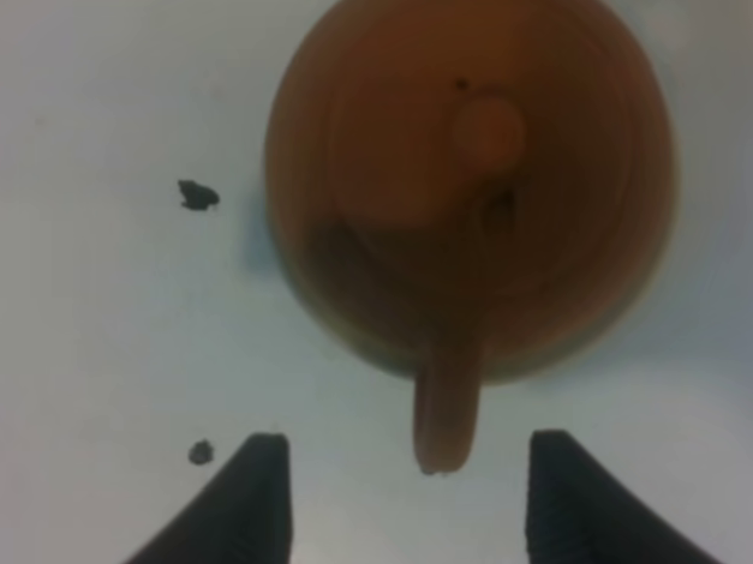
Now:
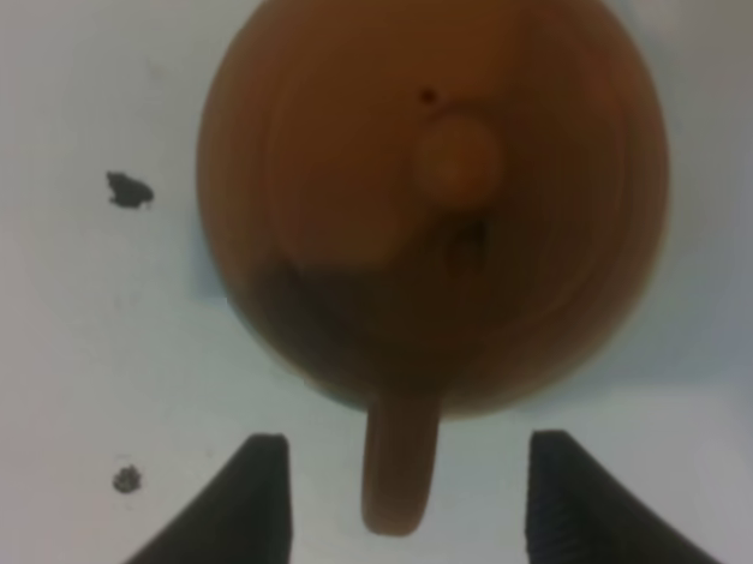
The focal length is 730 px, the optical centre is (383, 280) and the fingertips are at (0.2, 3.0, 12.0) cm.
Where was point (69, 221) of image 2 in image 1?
[146, 224]
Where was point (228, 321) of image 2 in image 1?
[285, 306]
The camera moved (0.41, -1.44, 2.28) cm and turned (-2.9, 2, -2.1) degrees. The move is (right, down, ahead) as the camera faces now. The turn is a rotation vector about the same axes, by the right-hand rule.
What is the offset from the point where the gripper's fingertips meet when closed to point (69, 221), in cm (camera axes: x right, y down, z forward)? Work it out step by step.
Match in image 1: (146, 224)
Lens distortion: small
Without the rotation = (146, 224) rotated by (2.9, -2, 2.1) degrees = (119, 176)
Shift in x = 119 - 69 = 50 px
Pixels from centre = 119 - 383 = -264 px
Depth = (focal length · move right - pixels from centre · move ahead) / shift = (730 · 0.41 - (-264) · 2.28) / 50 = (299.3 - (-601.92)) / 50 = 901.22 / 50 = 18.0 cm
Right of the camera = (x - centre x) · depth / focal length = (69 - 383) · 18.0 / 730 = -7.7 cm
Down from the camera = (y - centre y) · depth / focal length = (221 - 280) · 18.0 / 730 = -1.5 cm
Offset = (right, down, depth) - fingertips = (-7.7, -1.5, 18.0) - (0.2, 3.0, 12.0) = (-7.9, -4.5, 6.0) cm
Would closing now pinch that exact spot? no
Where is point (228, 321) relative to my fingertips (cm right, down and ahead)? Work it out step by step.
Match in image 1: (285, 306)
Lens distortion: small
Without the rotation = (285, 306) rotated by (2.9, -2, 2.1) degrees = (259, 265)
Shift in y = 265 - 321 = -56 px
Pixels from centre = 265 - 280 = -15 px
Depth = (focal length · move down - pixels from centre · move ahead) / shift = (730 · (-1.44) - (-15) · 2.28) / (-56) = (-1051.2 - (-34.2)) / (-56) = -1017 / (-56) = 18.2 cm
Right of the camera = (x - centre x) · depth / focal length = (228 - 383) · 18.2 / 730 = -3.9 cm
Down from the camera = (y - centre y) · depth / focal length = (321 - 280) · 18.2 / 730 = 1.0 cm
Offset = (right, down, depth) - fingertips = (-3.9, 1.0, 18.2) - (0.2, 3.0, 12.0) = (-4.1, -2.0, 6.2) cm
Would closing now pinch that exact spot? no
